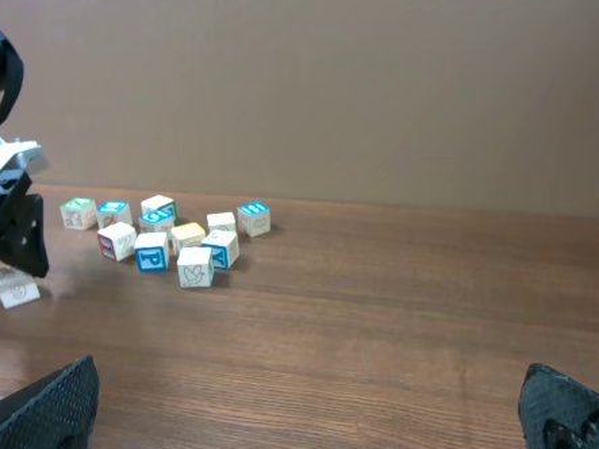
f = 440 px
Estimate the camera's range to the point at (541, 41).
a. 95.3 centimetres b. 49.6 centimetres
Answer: b
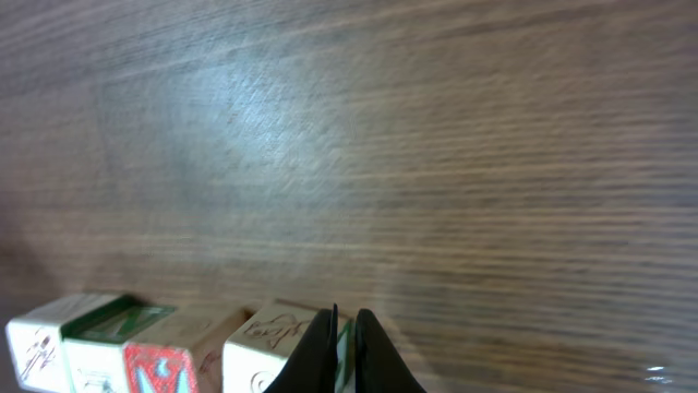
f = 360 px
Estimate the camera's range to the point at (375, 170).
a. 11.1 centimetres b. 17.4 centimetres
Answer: a
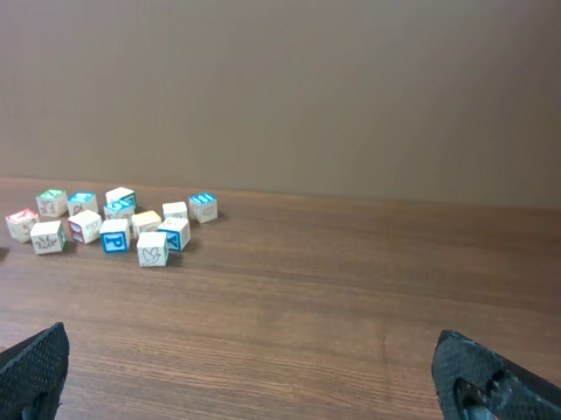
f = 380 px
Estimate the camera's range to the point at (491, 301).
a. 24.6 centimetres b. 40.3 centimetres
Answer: b
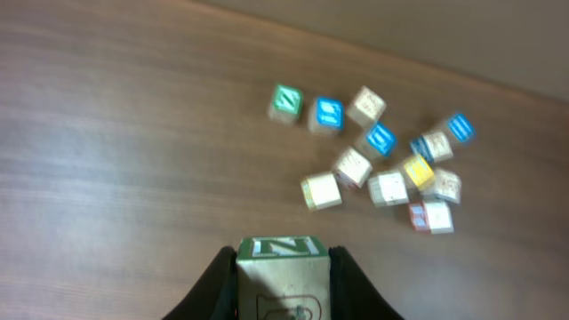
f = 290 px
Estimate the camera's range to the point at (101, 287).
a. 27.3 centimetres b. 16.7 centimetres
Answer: a
